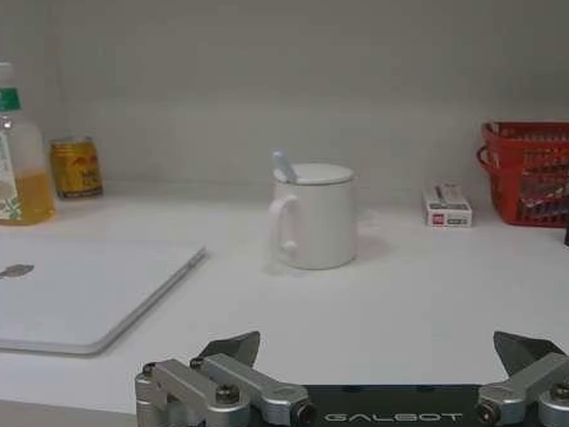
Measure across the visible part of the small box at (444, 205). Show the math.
Actual size ≈ 6.0 cm
Endpoints: (424, 205), (470, 205)
Apparent size = 470 - 424 = 46 px
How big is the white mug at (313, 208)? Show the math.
Actual size ≈ 11.1 cm
Endpoints: (313, 163), (313, 269)
Apparent size = 269 - 163 = 106 px
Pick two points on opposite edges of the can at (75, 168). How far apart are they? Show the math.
Actual size ≈ 8.8 cm
Endpoints: (70, 138), (80, 197)
Apparent size = sqrt((80 - 70)^2 + (197 - 138)^2) = 60 px
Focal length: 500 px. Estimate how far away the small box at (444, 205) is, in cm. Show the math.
Distance = focal length * actual size / apparent size = 500 * 6.0 / 46 = 65.2 cm
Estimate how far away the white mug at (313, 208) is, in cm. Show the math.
Distance = focal length * actual size / apparent size = 500 * 11.1 / 106 = 52.4 cm
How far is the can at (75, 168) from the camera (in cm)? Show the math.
Distance = focal length * actual size / apparent size = 500 * 8.8 / 60 = 73.3 cm
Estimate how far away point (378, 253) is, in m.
0.566
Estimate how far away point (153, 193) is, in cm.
79.6
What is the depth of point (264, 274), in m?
0.508
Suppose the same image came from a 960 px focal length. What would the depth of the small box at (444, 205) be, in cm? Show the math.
Distance = focal length * actual size / apparent size = 960 * 6.0 / 46 = 125.2 cm
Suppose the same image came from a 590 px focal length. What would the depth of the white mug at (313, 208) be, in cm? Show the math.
Distance = focal length * actual size / apparent size = 590 * 11.1 / 106 = 61.8 cm
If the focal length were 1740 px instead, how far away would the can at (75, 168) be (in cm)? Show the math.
Distance = focal length * actual size / apparent size = 1740 * 8.8 / 60 = 255.2 cm
